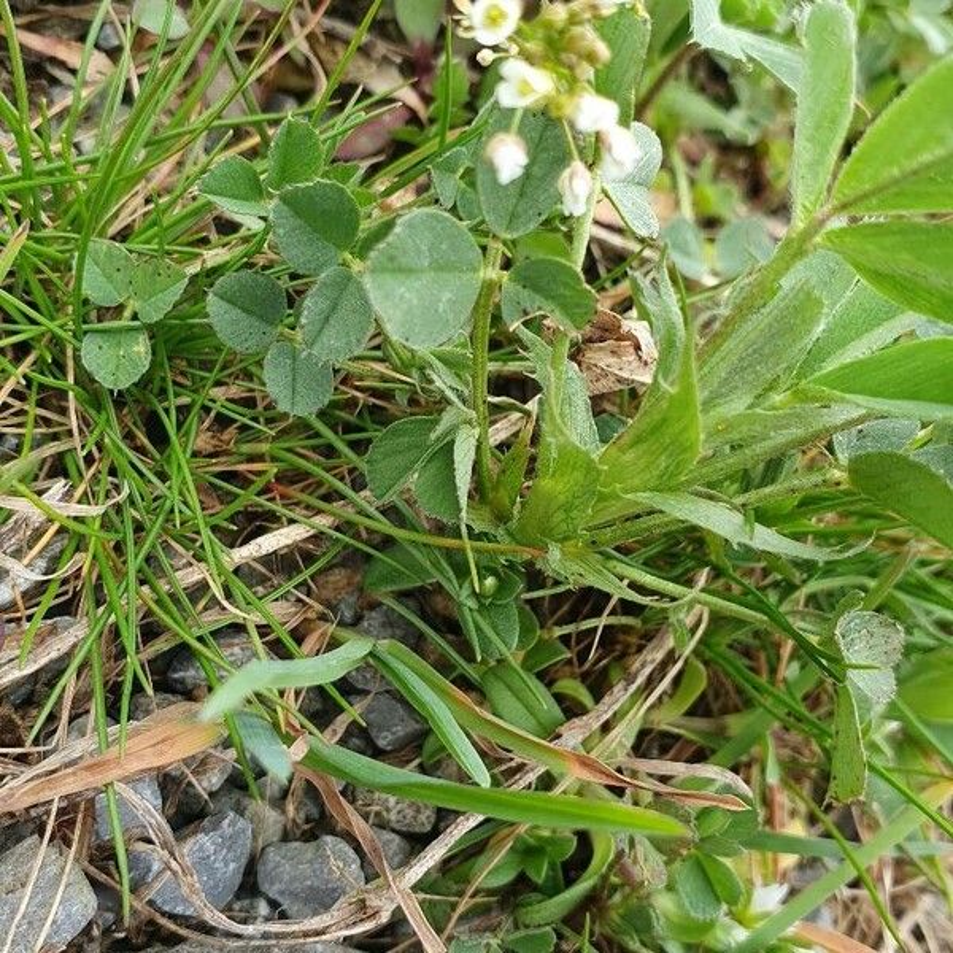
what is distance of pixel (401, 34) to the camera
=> It's roughly 0.269 meters from the lens.
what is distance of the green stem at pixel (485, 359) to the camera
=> It's roughly 0.196 meters from the lens.
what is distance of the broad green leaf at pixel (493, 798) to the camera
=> It's roughly 0.197 meters from the lens.
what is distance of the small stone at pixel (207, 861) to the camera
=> It's roughly 0.218 meters from the lens.
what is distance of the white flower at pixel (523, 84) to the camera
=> It's roughly 0.175 meters from the lens.
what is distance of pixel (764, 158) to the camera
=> It's roughly 0.304 meters from the lens.
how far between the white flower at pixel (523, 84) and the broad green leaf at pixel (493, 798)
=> I get 0.076 meters.
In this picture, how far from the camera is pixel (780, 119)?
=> 0.301 meters from the camera.
